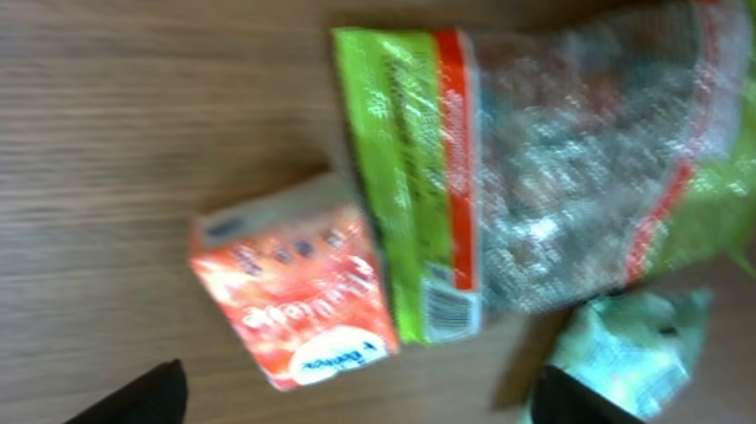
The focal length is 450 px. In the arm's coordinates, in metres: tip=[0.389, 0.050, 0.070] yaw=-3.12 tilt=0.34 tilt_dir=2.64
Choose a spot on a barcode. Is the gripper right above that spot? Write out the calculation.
Barcode: at (451, 305)
Where the gripper would land: (305, 231)
Error right in the picture ≈ 0.056 m
Error up in the picture ≈ -0.046 m
Picture right, in the arm's axes = (cos(yaw), sin(yaw)) = (cos(-3.12), sin(-3.12)) = (-1.000, -0.022)
Picture up, in the arm's axes = (-sin(yaw), cos(yaw)) = (0.022, -1.000)
Move = error right × picture right + error up × picture up = 0.056 × (-1.000, -0.022) + (-0.046) × (0.022, -1.000) = (-0.057, 0.045) m
Target = tip + move = (0.389, 0.050) + (-0.057, 0.045) = (0.332, 0.095) m
Length of the move = √((-0.057)² + 0.045²) = 0.073 m
Lined up (within 0.02 m)? 0.073 ≥ 0.02, so no
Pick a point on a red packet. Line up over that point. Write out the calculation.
Red packet: at (282, 248)
Where the gripper would land: (305, 231)
Error right in the picture ≈ -0.007 m
Error up in the picture ≈ -0.005 m
Picture right, in the arm's axes = (cos(yaw), sin(yaw)) = (cos(-3.12), sin(-3.12)) = (-1.000, -0.022)
Picture up, in the arm's axes = (-sin(yaw), cos(yaw)) = (0.022, -1.000)
Move = error right × picture right + error up × picture up = -0.007 × (-1.000, -0.022) + (-0.005) × (0.022, -1.000) = (0.007, 0.005) m
Target = tip + move = (0.389, 0.050) + (0.007, 0.005) = (0.396, 0.055) m
Length of the move = √(0.007² + 0.005²) = 0.009 m
Lined up before moving (within 0.02 m)? 0.009 < 0.02, so yes
